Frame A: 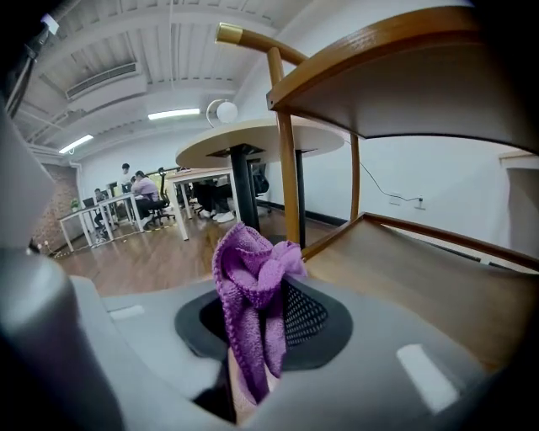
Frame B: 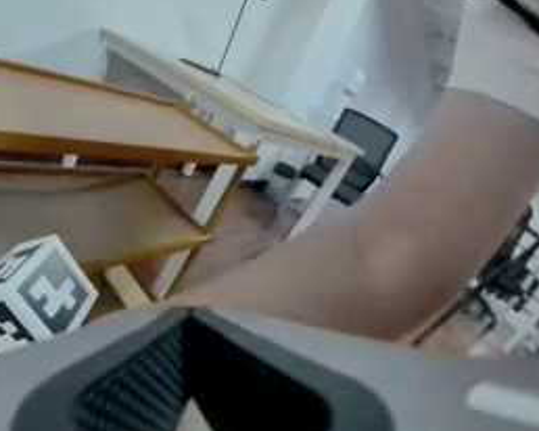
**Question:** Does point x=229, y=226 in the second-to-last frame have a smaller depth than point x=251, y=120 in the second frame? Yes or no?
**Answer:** no

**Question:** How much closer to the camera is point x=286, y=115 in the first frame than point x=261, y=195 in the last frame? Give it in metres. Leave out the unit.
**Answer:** 2.320

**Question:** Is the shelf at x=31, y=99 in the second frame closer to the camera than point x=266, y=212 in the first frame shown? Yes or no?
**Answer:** yes

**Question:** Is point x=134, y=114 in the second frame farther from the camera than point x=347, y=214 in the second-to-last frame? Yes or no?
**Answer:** no

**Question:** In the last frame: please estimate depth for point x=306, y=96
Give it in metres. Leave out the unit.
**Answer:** 2.178

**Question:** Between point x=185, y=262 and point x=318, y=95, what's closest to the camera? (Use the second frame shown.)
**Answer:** point x=185, y=262

